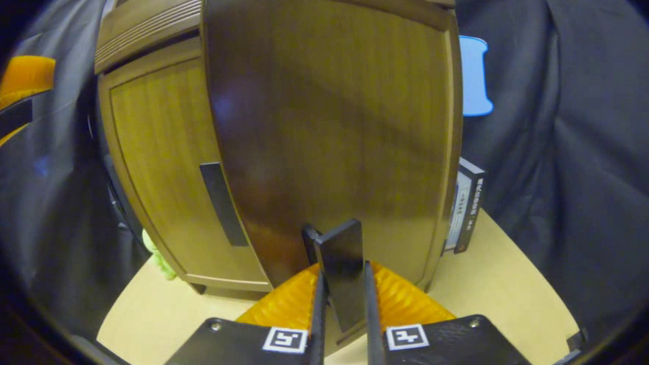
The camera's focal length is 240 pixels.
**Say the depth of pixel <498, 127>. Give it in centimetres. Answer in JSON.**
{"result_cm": 60}

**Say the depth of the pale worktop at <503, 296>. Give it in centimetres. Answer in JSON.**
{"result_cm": 34}

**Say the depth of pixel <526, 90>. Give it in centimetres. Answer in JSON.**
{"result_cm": 53}

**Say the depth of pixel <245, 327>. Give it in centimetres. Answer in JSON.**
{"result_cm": 7}

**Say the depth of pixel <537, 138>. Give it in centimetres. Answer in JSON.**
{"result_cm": 59}

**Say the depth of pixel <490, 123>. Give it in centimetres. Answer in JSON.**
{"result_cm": 60}

